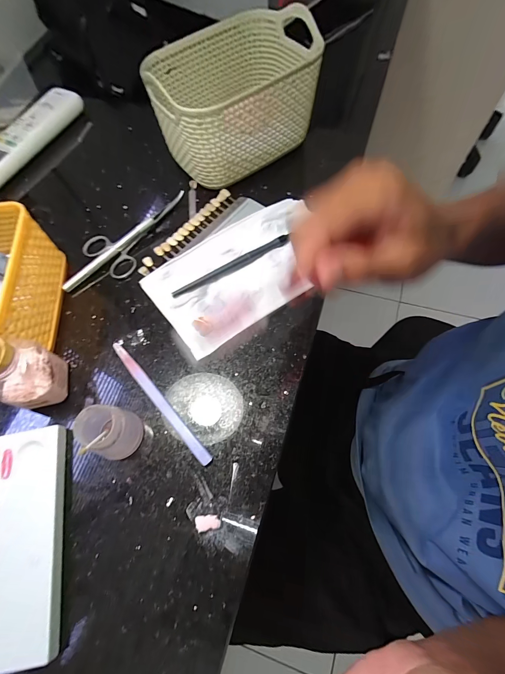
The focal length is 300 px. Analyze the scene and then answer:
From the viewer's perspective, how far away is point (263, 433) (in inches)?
9.11

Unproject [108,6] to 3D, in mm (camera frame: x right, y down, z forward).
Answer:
(-204, -452, 490)

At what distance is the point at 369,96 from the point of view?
68.8cm

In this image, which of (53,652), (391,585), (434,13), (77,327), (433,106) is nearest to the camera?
(53,652)

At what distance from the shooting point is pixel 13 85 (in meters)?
0.492

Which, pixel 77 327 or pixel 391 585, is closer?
pixel 77 327

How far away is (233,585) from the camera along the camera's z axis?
0.589 feet

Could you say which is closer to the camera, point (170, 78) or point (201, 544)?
point (201, 544)

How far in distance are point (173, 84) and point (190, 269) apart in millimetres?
213

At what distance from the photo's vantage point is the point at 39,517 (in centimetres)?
20.0

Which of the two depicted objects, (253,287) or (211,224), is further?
(211,224)

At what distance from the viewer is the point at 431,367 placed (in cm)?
34.8

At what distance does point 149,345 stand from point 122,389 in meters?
0.046

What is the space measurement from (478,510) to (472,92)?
4.249 ft

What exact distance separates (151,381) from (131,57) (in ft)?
1.668

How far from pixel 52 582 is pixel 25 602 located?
0.059 ft

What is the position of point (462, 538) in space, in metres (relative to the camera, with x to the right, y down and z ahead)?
(0.194, 0.189, 0.252)

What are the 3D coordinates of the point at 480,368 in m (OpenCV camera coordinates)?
(0.222, 0.036, 0.291)

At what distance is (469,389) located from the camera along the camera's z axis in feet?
0.963

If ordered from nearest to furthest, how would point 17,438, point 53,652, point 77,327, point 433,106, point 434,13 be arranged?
point 53,652, point 17,438, point 77,327, point 434,13, point 433,106

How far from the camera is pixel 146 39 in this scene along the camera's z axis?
1.654 ft

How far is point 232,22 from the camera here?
0.364 metres
